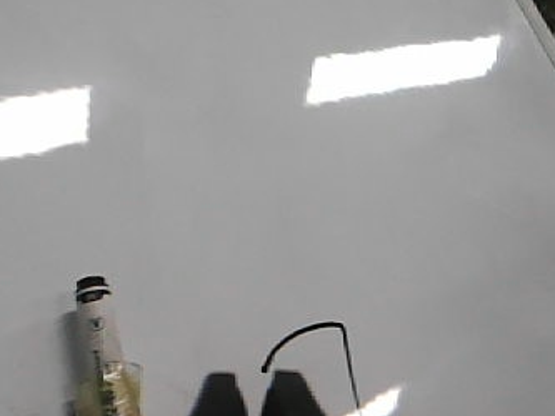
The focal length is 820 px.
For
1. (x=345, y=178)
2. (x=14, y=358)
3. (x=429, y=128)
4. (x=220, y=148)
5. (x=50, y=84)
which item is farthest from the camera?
(x=429, y=128)

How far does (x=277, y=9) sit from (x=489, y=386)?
0.260 m

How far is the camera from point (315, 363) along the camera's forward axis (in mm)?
420

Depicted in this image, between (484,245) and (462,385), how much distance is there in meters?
0.100

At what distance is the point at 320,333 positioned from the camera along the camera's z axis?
429mm

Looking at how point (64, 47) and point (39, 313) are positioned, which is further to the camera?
point (64, 47)

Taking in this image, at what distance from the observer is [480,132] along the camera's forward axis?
0.573 m

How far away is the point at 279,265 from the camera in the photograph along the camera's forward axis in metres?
0.434

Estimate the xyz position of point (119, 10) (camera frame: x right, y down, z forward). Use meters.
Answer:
(-0.087, -0.108, 0.446)

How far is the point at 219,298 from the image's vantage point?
406mm

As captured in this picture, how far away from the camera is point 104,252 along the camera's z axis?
0.384m

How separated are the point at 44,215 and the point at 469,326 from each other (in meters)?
0.255

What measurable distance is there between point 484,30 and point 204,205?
0.311m

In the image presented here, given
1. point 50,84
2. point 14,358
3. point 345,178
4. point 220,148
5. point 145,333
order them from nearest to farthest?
point 14,358, point 145,333, point 50,84, point 220,148, point 345,178

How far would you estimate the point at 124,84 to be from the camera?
1.404 feet

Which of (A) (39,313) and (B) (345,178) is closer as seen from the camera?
(A) (39,313)

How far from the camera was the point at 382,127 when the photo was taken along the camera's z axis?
52.2 centimetres

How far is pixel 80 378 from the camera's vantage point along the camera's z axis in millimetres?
354

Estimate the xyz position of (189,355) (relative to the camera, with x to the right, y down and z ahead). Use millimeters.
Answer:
(-42, 69, 385)

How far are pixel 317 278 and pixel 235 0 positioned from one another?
17.9cm

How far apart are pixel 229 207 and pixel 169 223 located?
0.125 ft

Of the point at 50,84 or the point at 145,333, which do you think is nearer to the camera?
the point at 145,333

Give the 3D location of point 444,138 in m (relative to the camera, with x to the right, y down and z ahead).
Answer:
(0.111, -0.046, 0.550)
